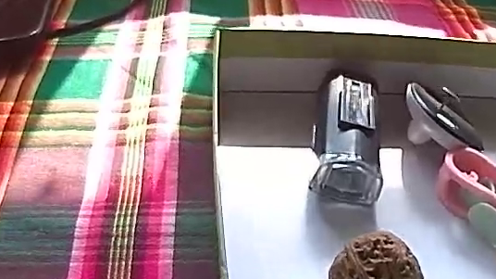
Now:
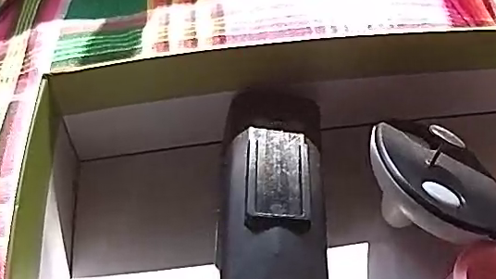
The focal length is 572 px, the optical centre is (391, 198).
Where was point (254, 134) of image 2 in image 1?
[342, 80]
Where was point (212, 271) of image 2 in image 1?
[311, 152]
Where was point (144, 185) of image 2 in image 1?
[264, 108]
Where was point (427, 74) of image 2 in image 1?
[437, 65]
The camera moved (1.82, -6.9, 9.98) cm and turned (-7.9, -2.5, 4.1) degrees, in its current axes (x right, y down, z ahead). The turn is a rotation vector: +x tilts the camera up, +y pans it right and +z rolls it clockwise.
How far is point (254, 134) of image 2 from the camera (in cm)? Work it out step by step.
In image 1: (342, 80)
Lens distortion: small
Without the rotation = (342, 80) rotated by (7.9, 2.5, -4.1) degrees = (354, -1)
Disparity in y = -1 - 134 = -135 px
Pixels from centre = -1 - 198 = -199 px
Depth = (focal length * move down - pixels from centre * move ahead) / disparity = (572 * (-6.9) - (-199) * 9.98) / (-135) = (-3946.8 - (-1986.02)) / (-135) = -1960.78 / (-135) = 14.5 cm
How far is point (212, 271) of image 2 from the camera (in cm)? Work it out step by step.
In image 1: (311, 152)
Lens distortion: too large to triangulate
Depth by eye ≈ 13.9 cm
